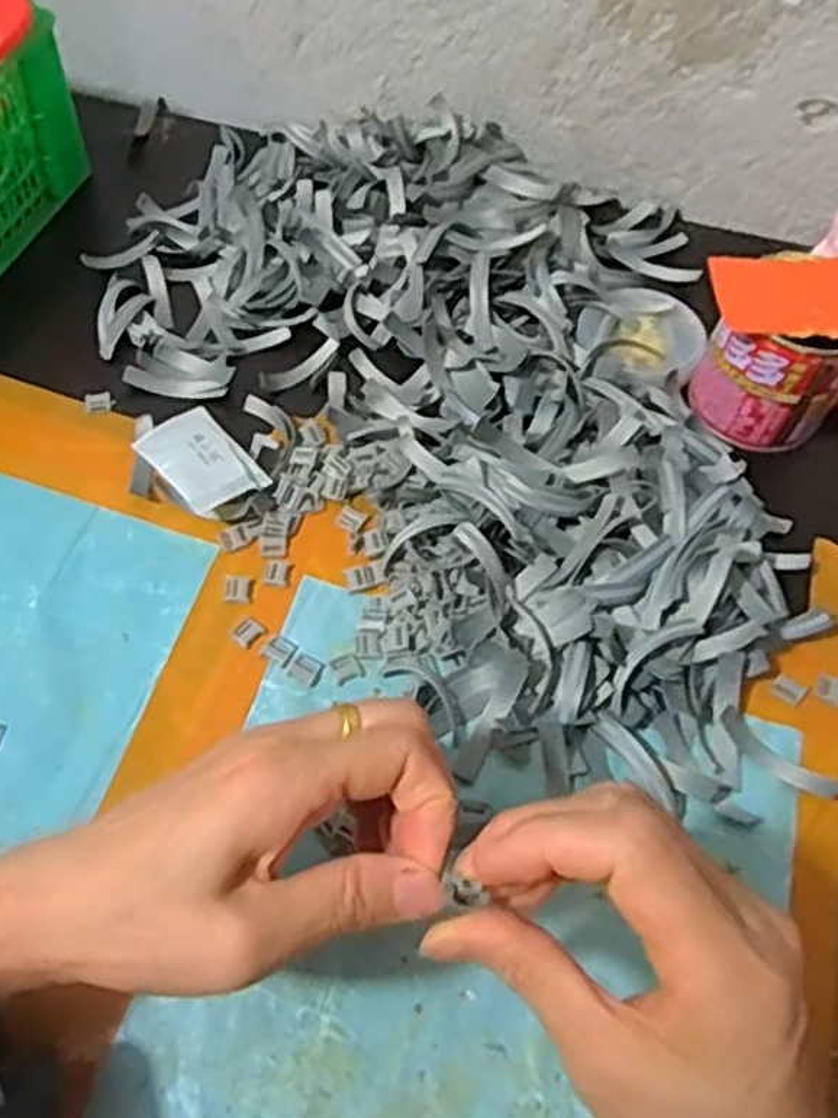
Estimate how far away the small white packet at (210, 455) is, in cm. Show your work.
Edge pixels: (162, 422), (236, 499)
True span ≈ 5.2 cm
Span in pixels = √((236 - 162)² + (499 - 422)²) = 107 px
Focal length ≈ 940 px
Depth = focal length · true span / span in pixels = 940 · 5.2 / 107 = 45.7 cm
